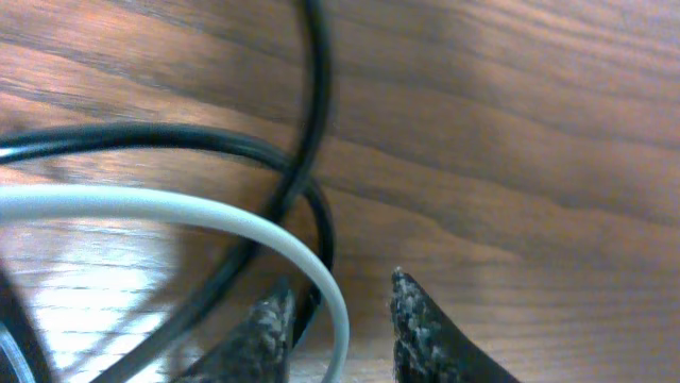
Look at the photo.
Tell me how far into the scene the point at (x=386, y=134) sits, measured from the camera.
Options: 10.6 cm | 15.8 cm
10.6 cm
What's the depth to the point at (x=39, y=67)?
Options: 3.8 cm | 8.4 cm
8.4 cm
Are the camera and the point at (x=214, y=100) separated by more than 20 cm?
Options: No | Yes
No
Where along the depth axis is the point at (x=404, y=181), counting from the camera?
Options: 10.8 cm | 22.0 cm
10.8 cm
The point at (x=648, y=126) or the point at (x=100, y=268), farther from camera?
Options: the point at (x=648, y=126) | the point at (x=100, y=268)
the point at (x=648, y=126)
